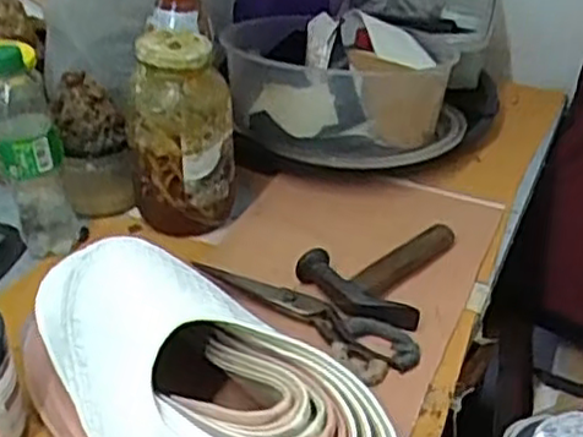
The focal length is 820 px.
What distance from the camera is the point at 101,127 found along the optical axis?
0.752 m

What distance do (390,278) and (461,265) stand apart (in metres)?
0.076

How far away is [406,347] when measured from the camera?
0.646 meters

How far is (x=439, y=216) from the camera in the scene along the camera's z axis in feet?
2.610

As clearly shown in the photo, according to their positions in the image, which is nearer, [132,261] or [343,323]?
[132,261]

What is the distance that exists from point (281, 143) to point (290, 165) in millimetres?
25

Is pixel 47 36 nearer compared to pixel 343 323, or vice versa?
pixel 343 323

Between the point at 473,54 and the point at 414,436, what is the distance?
57.2 centimetres

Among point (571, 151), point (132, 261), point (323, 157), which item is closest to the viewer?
point (132, 261)

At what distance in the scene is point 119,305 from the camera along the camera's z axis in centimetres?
54.4

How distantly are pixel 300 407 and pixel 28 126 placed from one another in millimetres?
334

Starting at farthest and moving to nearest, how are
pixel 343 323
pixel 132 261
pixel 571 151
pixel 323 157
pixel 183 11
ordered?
pixel 571 151 → pixel 323 157 → pixel 183 11 → pixel 343 323 → pixel 132 261

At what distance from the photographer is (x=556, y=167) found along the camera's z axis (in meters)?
1.017

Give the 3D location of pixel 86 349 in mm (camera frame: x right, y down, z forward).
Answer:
(-136, 87, 540)

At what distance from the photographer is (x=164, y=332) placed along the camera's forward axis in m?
0.537

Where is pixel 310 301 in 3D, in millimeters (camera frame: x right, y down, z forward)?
(16, 70, 680)

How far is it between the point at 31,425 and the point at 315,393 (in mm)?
214

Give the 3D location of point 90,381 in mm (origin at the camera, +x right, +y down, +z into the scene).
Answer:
(-133, 108, 537)

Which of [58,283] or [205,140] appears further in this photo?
[205,140]

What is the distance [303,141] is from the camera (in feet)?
2.689

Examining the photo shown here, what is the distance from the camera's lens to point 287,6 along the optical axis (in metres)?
0.911

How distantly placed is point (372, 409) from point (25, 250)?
385mm

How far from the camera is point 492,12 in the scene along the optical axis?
1.049m
